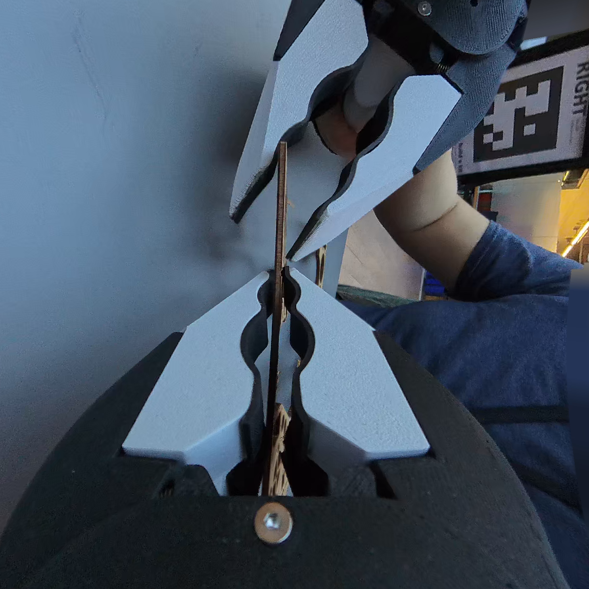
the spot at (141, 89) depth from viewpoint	0.128 metres
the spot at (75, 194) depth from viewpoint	0.110 metres
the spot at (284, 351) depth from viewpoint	0.248 metres
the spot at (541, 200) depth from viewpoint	4.847 metres
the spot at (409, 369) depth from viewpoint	0.084 metres
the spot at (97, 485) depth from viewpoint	0.057 metres
